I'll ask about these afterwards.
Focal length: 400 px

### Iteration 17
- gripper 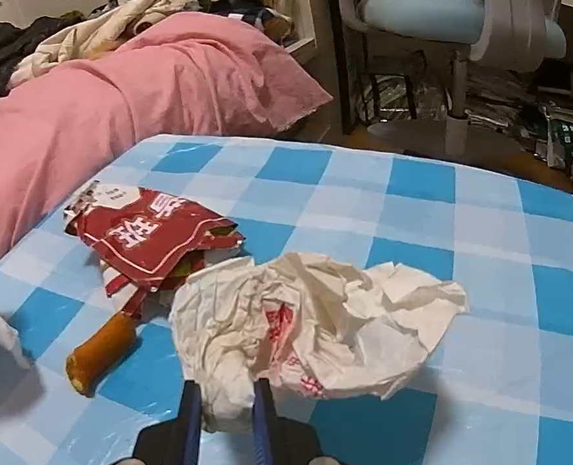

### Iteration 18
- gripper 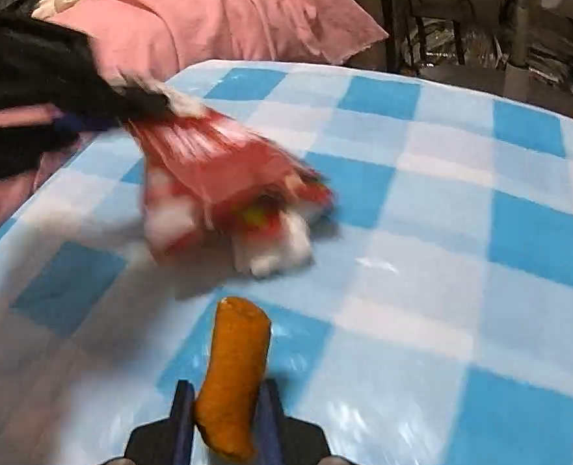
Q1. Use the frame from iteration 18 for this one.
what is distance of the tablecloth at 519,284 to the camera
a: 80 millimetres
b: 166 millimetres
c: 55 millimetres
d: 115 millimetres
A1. b

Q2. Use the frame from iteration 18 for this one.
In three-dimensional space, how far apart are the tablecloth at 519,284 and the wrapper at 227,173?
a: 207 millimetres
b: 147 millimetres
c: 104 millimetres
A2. b

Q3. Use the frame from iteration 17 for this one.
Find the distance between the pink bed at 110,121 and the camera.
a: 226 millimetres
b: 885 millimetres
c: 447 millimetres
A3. c

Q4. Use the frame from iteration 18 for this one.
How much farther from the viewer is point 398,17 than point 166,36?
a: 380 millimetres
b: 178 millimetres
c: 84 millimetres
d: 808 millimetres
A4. d

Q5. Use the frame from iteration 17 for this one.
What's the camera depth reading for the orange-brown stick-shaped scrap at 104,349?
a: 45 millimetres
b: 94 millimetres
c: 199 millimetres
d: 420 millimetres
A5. c

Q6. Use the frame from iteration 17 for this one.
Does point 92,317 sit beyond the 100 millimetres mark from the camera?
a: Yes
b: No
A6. a

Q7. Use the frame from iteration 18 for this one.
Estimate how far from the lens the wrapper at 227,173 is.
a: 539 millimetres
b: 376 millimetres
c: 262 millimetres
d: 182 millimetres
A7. d

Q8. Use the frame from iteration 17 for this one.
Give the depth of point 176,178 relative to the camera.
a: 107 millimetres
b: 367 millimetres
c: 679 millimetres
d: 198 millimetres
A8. b

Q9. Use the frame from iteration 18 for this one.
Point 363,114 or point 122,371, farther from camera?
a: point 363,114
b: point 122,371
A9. a

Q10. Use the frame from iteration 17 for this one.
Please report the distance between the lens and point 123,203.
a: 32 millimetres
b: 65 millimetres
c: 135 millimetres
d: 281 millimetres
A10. d

